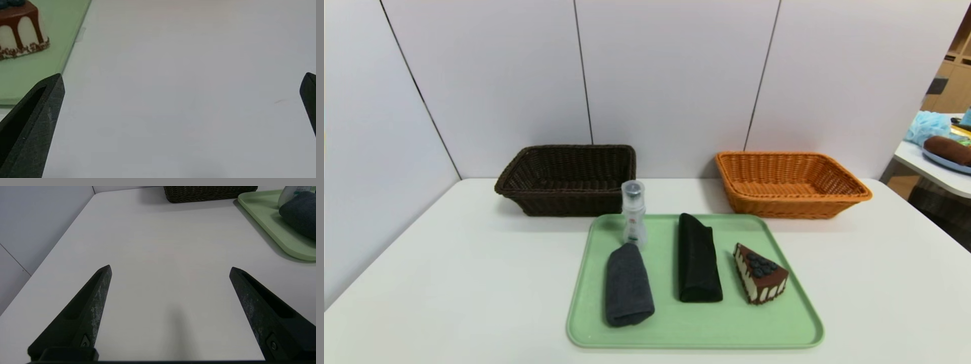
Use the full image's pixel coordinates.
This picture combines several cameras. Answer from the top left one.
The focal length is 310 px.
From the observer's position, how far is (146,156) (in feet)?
0.74

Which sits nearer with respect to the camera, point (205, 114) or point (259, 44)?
point (205, 114)

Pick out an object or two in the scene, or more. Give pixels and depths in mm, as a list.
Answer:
- green tray [66, 37]: 342 mm
- cake slice [6, 25]: 291 mm

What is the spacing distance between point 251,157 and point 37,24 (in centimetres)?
23.3

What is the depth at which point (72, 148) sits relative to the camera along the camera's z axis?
0.751 feet

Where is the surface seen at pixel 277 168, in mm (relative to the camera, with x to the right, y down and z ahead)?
(85, 57, 219)

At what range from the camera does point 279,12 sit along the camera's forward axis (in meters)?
0.40

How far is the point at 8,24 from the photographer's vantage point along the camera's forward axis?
29.1 cm

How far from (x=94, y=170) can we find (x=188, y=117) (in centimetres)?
8.7

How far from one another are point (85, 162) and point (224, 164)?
9.9cm

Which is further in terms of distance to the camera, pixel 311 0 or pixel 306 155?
pixel 311 0

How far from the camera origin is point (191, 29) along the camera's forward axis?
364 millimetres

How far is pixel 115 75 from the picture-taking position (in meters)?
0.30

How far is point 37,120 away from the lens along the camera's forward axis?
9.1 cm

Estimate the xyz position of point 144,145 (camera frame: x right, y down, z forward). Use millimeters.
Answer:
(-10, 42, 233)

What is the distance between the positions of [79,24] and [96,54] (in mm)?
55

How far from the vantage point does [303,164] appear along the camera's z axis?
0.22m

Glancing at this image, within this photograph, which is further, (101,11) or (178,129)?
(101,11)
